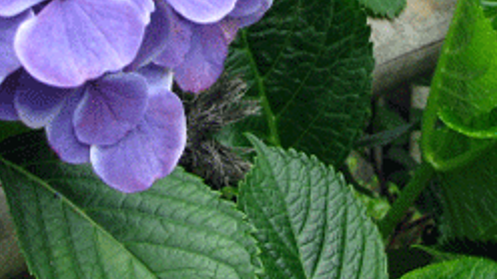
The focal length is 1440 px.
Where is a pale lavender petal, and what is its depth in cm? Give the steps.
Position in the image: (79, 39)
Edges: (19, 57), (143, 19)
Apparent size = √((143 - 19)² + (57 - 19)²) = 130 px
Actual size ≈ 3.9 cm
Distance from the camera = focal length × actual size / apparent size = 1440 × 3.9 / 130 = 43.2 cm
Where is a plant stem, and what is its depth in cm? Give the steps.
Position in the image: (405, 199)
Edges: (383, 239), (429, 163)
Apparent size = √((429 - 383)² + (239 - 163)²) = 89 px
Actual size ≈ 3.8 cm
Distance from the camera = focal length × actual size / apparent size = 1440 × 3.8 / 89 = 61.5 cm
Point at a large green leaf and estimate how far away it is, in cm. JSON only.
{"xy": [303, 45], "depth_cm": 58.0}
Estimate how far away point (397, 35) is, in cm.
69.4
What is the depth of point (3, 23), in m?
0.437
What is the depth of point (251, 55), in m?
0.582
